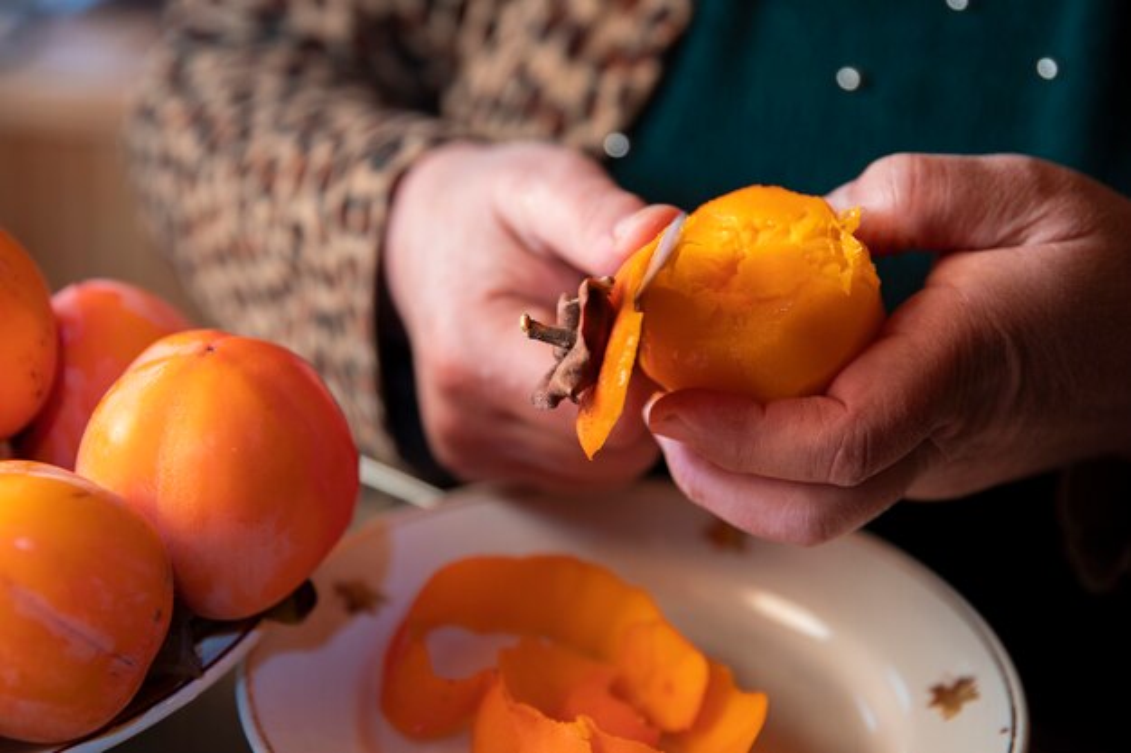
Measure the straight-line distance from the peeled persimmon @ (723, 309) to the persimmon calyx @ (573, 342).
3.9 centimetres.
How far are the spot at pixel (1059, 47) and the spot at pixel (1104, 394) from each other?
14.4 centimetres.
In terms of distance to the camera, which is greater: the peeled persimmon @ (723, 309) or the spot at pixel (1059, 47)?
The spot at pixel (1059, 47).
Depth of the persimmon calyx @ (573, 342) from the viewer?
44.0 centimetres.
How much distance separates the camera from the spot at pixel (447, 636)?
55.1 centimetres.
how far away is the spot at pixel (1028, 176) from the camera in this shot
51.2 centimetres.
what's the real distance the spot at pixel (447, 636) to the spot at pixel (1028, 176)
20.9 centimetres.
